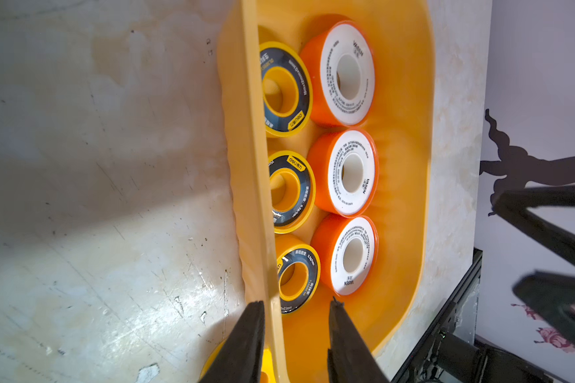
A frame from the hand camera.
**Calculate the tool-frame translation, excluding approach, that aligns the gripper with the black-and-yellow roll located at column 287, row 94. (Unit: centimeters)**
left: 0.2, up: 7.5

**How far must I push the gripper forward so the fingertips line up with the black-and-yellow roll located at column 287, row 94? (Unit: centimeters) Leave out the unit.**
9.9

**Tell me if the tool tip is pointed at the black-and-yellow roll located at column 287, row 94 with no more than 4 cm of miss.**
no

